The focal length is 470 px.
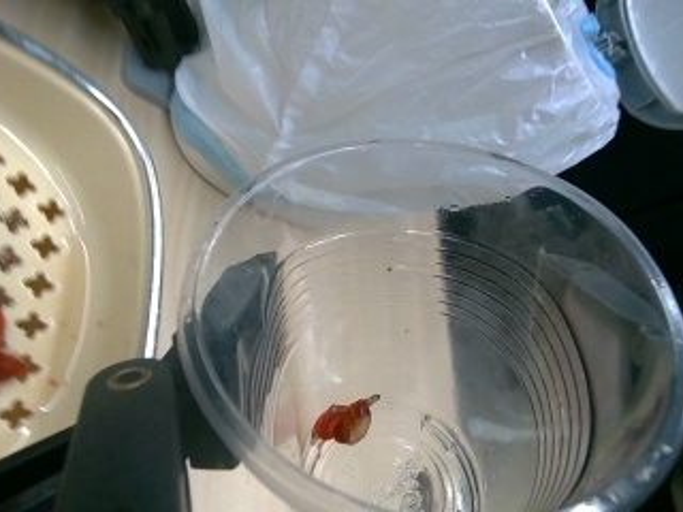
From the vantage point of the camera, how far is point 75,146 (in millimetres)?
154

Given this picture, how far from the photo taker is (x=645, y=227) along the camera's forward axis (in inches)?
54.91

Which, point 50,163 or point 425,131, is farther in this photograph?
point 425,131

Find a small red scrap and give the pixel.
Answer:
(344, 421)

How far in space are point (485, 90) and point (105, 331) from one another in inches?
7.38

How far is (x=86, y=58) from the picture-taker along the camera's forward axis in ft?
0.962

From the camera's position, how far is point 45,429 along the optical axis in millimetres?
135

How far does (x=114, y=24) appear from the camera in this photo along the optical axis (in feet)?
1.034

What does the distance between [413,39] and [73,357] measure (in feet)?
0.586

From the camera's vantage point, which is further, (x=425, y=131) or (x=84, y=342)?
(x=425, y=131)

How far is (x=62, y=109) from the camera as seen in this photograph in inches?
5.87

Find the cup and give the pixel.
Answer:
[427, 321]

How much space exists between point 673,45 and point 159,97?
34.3 cm

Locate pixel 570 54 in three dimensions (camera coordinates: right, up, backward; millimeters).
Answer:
(104, 92, -204)

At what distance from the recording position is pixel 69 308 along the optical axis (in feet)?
0.493

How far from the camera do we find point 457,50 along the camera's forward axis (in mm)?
201

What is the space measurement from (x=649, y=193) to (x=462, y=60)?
1462 millimetres

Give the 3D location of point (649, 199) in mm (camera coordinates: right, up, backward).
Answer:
(948, 174, -1366)

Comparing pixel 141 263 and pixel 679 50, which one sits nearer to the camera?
pixel 141 263
